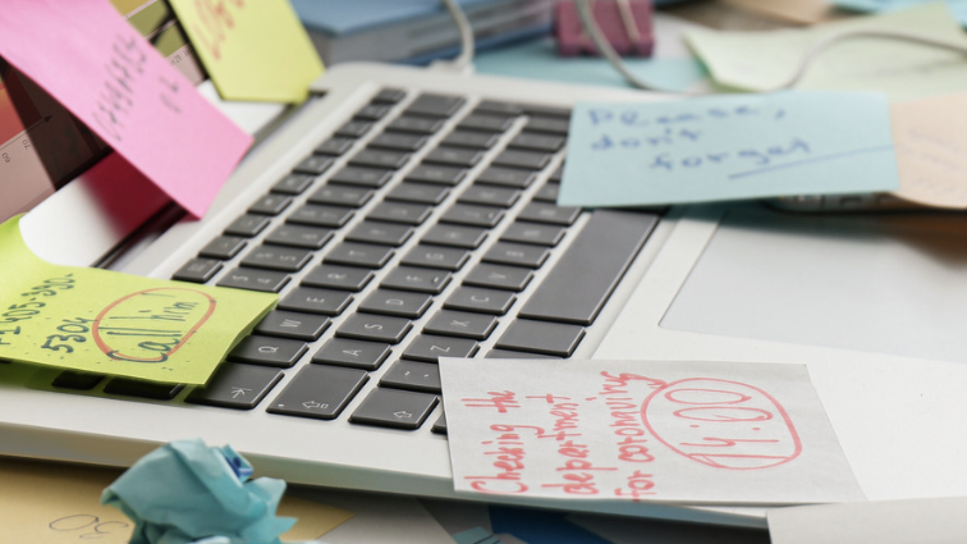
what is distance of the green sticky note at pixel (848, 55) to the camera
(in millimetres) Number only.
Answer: 526
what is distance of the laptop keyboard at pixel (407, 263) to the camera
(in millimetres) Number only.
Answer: 389
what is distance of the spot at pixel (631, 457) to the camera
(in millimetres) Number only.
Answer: 329
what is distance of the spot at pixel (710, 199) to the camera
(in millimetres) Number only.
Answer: 418
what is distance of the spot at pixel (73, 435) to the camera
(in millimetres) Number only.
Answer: 337
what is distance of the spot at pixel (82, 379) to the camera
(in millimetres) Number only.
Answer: 350
